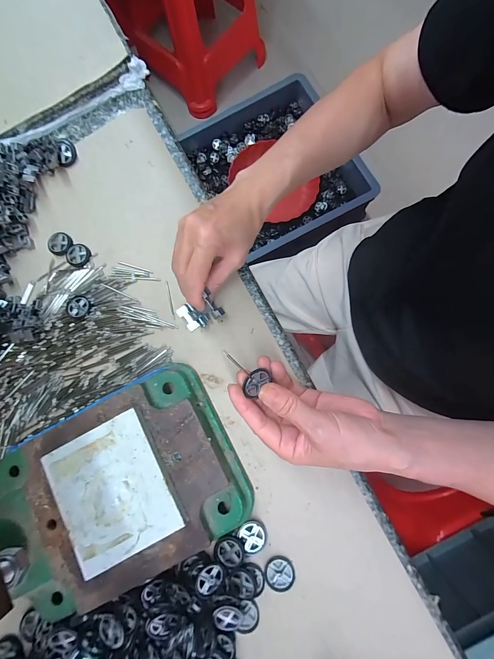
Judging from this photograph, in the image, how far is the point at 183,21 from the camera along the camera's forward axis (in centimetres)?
90.9

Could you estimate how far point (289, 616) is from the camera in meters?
0.27

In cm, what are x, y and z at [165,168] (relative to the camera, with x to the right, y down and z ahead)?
(-9.8, -19.4, 34.8)

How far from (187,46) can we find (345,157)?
1030 mm

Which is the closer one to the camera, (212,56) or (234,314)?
(234,314)

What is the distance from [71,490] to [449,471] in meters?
0.32

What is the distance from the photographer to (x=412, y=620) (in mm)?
271

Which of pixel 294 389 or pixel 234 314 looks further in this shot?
pixel 234 314

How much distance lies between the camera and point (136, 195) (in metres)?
0.34

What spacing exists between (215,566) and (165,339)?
22.1 centimetres

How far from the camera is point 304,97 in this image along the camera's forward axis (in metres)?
0.81

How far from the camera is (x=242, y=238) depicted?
26.7cm

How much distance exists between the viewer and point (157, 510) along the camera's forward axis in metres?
0.24

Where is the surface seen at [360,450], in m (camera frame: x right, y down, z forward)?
(0.084, 0.090, 0.216)

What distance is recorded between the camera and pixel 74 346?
32.1cm

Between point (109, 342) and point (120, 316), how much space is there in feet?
0.10

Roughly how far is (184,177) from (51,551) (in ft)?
1.31

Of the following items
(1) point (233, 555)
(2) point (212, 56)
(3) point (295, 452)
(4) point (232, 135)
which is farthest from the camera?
(2) point (212, 56)

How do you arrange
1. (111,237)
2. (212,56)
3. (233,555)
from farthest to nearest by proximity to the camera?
(212,56), (111,237), (233,555)

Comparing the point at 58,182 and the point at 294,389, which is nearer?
the point at 294,389

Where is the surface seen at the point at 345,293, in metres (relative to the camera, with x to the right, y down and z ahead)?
(0.159, -0.058, 0.468)

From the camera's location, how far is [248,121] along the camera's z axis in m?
0.81

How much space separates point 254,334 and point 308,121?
22.8 cm
